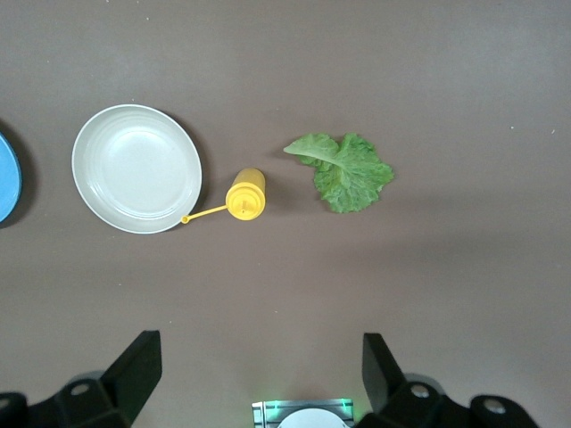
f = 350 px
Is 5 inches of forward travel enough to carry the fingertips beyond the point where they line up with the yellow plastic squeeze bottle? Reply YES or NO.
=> NO.
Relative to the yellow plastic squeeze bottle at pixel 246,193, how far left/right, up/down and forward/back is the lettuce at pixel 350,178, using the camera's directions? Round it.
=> 6 inches right / 1 inch up / 5 inches forward.
